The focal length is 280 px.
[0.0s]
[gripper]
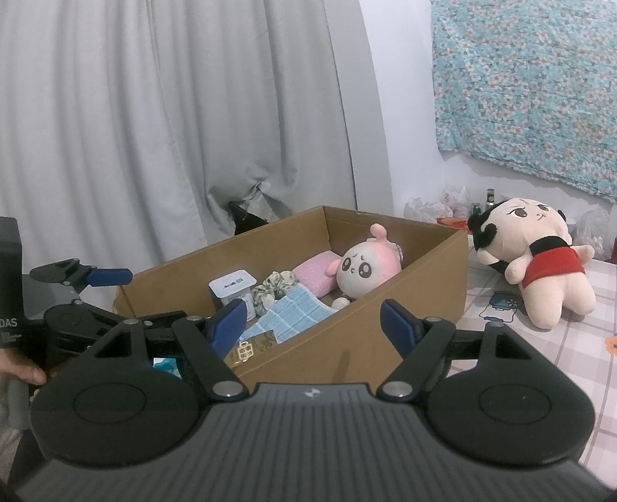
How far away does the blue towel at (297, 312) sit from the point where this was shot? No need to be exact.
35 centimeters
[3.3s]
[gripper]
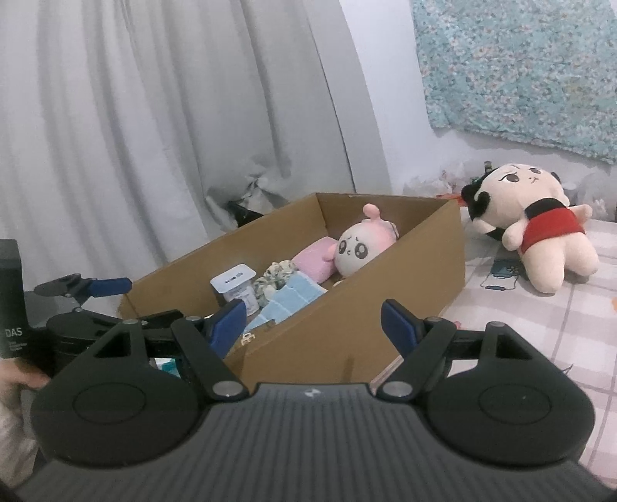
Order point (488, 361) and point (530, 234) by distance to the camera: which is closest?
point (488, 361)
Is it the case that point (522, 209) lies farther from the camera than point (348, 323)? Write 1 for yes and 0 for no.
1
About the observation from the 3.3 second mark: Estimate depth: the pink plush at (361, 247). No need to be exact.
35 centimeters
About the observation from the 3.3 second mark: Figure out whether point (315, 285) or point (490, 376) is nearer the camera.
point (490, 376)
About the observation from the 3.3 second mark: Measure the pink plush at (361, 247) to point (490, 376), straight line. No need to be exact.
30 centimeters
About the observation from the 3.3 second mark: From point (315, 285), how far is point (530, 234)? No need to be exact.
27 centimeters
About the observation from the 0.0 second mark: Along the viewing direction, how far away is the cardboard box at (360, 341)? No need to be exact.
20 centimeters
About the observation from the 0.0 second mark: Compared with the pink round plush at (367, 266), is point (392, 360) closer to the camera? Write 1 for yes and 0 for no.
1
